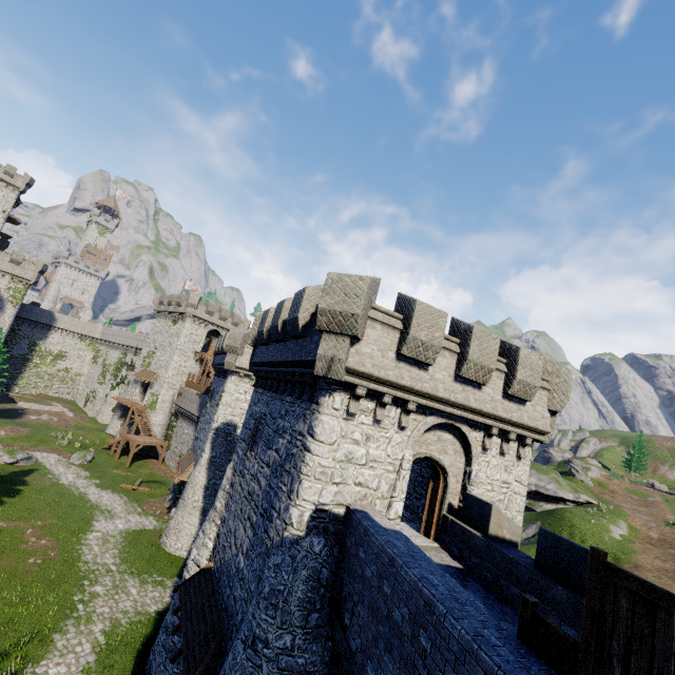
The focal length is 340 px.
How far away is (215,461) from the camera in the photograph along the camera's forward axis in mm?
26812

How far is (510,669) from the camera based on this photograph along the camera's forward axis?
4336 mm

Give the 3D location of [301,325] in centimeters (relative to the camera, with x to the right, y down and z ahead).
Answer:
(-128, -43, 1188)

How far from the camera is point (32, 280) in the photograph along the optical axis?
55.1 meters

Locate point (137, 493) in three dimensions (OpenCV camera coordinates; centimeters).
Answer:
(-2004, 1560, 3384)

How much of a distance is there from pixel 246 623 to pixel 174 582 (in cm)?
1660

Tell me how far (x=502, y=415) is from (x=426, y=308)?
17.7 ft

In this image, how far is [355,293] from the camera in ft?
32.3

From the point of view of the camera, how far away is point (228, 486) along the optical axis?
16.7 m

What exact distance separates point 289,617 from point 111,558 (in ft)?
67.8

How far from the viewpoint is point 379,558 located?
7.63m

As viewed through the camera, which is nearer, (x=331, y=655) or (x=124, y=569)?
(x=331, y=655)

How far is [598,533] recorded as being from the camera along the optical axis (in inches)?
1534

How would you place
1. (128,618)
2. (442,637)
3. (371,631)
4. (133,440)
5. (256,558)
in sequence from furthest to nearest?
1. (133,440)
2. (128,618)
3. (256,558)
4. (371,631)
5. (442,637)

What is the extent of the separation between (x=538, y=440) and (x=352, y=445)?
27.5 feet

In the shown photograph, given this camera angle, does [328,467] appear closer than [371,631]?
No

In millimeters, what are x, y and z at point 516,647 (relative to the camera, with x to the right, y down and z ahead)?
(2578, 4464, 4867)

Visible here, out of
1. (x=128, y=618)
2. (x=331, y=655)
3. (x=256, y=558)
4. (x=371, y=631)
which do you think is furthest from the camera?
(x=128, y=618)

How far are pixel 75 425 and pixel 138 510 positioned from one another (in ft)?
107

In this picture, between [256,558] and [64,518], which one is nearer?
[256,558]

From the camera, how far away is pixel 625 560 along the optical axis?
34.8 m

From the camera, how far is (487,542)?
984 cm

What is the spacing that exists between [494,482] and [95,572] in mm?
23754
